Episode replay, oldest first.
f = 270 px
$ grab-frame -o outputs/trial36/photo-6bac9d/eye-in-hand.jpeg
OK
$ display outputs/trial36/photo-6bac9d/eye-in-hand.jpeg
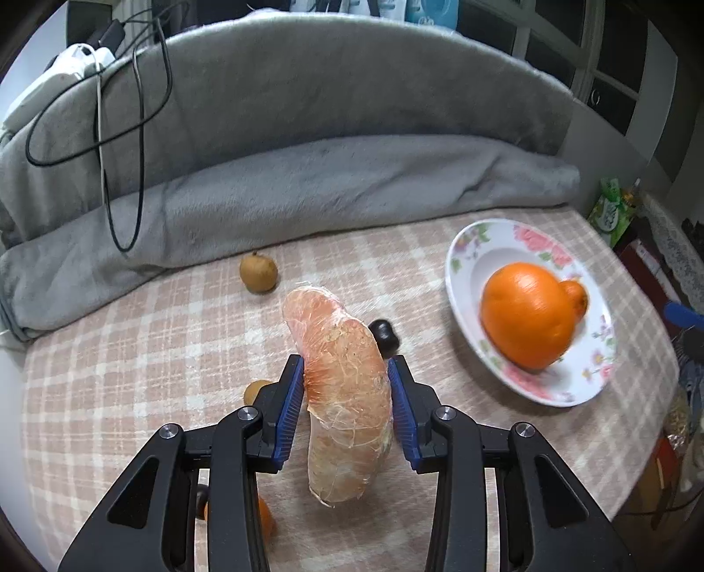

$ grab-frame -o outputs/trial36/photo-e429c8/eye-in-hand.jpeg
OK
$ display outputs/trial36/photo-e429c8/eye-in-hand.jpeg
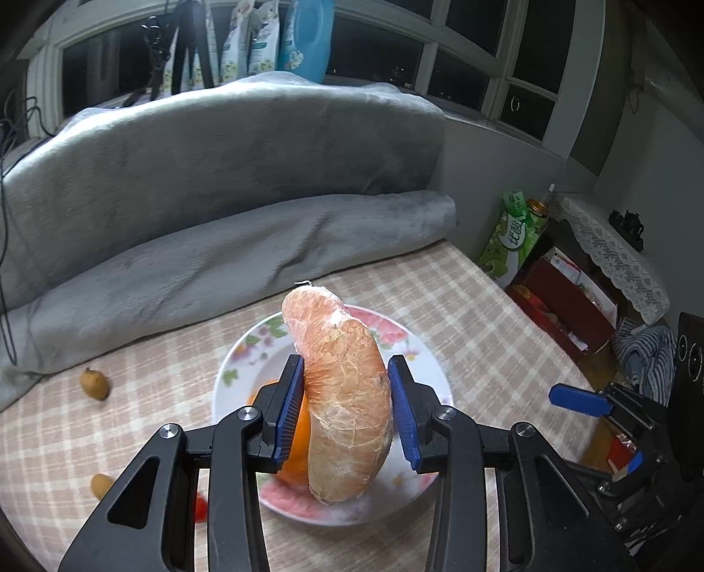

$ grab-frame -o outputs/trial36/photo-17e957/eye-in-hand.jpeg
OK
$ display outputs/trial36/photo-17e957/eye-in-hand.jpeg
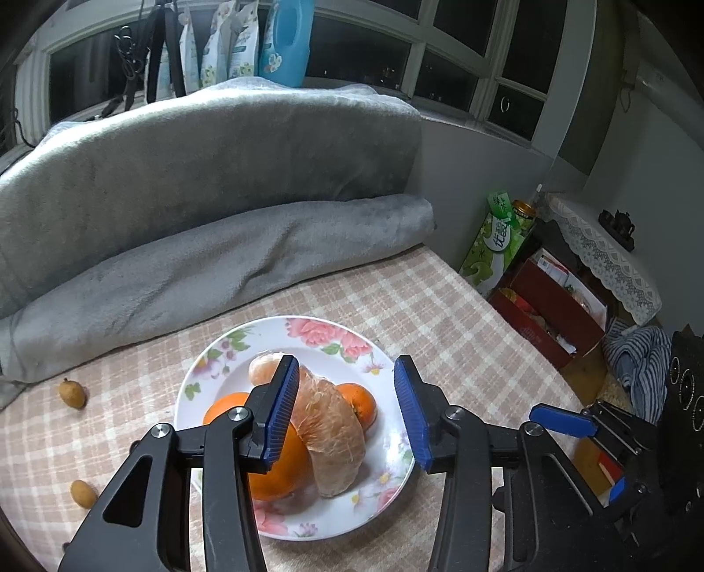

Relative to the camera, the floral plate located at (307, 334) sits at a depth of 23 centimeters.
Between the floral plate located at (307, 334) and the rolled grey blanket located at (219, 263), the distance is 11 centimeters.
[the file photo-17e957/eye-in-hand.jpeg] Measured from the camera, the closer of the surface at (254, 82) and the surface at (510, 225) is the surface at (254, 82).
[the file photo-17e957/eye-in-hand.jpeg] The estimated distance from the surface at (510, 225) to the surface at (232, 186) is 61 centimeters.
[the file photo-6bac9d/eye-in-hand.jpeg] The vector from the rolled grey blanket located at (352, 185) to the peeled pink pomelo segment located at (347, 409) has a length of 19 centimeters.
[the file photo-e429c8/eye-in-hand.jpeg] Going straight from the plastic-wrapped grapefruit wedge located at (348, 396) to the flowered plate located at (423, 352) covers 13 centimeters.
